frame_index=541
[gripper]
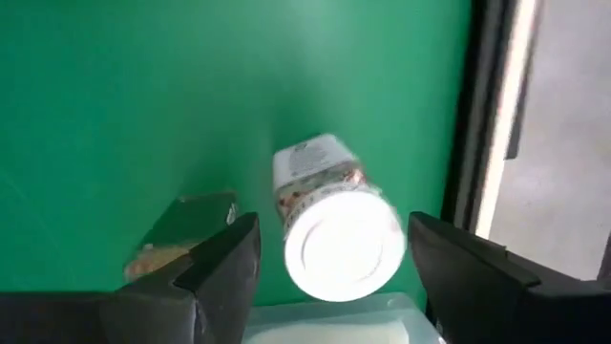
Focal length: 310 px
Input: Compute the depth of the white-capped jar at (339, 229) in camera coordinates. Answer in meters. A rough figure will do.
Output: Its depth is about 0.10 metres.
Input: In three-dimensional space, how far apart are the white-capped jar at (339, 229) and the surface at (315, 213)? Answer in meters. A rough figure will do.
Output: 0.01 metres
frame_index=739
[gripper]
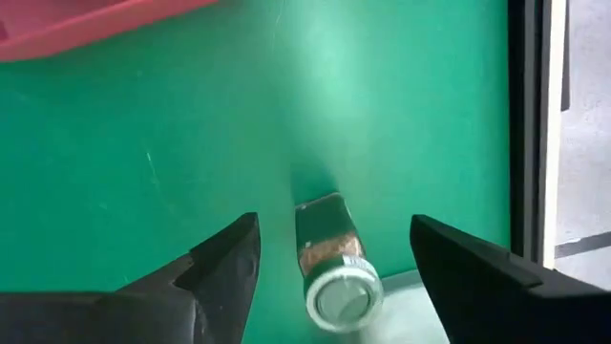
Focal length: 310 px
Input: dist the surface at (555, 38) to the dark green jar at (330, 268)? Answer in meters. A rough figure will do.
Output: 0.23 metres or so.
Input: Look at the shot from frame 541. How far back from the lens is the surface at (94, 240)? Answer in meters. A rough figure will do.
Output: Around 0.21 metres.
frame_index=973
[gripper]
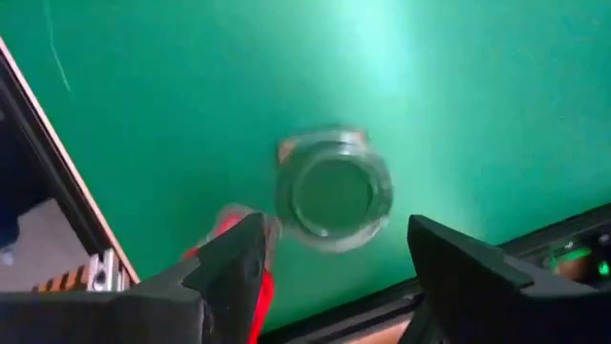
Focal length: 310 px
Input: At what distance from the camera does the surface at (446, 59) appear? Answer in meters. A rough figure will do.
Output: The camera is 0.20 metres from the surface at (446, 59).
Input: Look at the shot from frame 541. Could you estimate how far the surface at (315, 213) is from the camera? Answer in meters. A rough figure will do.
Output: Estimated at 0.10 metres.
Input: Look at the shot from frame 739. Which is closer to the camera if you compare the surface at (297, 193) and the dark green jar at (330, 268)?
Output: The dark green jar at (330, 268) is nearer the lens.
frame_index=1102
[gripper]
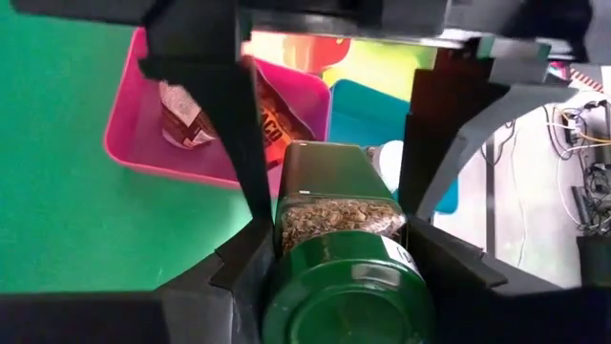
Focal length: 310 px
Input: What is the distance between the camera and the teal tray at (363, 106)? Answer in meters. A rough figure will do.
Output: Close to 0.38 metres.
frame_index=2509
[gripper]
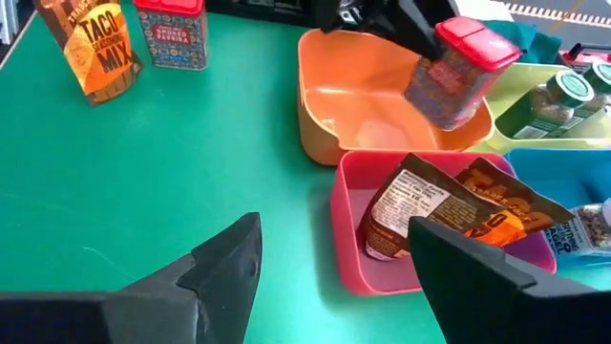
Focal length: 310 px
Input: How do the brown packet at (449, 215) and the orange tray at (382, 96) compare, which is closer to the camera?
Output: the brown packet
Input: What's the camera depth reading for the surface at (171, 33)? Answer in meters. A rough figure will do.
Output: Looks like 0.33 metres.
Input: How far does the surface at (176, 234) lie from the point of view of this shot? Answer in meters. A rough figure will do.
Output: 0.28 metres from the camera.
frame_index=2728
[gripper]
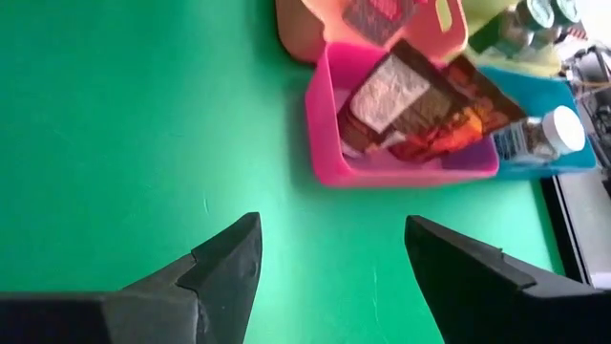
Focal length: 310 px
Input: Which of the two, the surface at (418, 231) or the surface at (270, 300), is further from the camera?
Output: It would be the surface at (270, 300).
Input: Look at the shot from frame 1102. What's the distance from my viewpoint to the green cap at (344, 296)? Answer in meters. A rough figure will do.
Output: The green cap at (344, 296) sits about 0.07 metres away.
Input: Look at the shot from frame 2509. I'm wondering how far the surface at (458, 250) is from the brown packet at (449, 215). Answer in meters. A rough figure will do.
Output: Approximately 0.18 metres.
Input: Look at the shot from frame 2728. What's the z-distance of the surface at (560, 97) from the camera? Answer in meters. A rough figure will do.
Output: Somewhere near 0.42 metres.
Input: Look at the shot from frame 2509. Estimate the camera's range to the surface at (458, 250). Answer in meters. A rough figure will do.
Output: About 0.08 metres from the camera.
